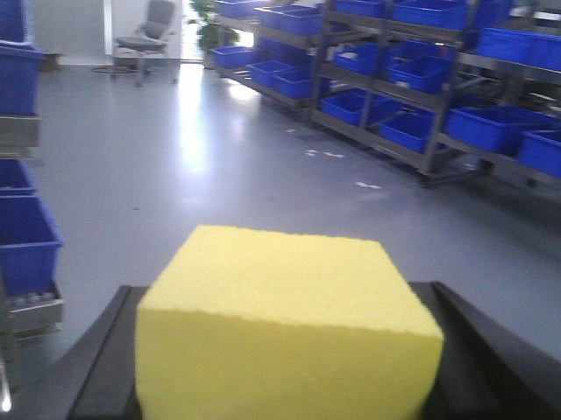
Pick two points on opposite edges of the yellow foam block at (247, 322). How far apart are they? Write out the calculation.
Real size ≈ 5.5 cm
Edge pixels: (136, 322), (437, 322)
Size in the image = 437 - 136 = 301 px
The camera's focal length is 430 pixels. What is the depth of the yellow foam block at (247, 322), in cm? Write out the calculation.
Depth = focal length * real size / size in the image = 430 * 5.5 / 301 = 7.9 cm
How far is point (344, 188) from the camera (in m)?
2.736
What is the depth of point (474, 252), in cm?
215.5
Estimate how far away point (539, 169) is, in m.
2.234
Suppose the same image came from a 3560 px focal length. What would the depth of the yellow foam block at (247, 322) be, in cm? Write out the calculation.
Depth = focal length * real size / size in the image = 3560 * 5.5 / 301 = 65.0 cm
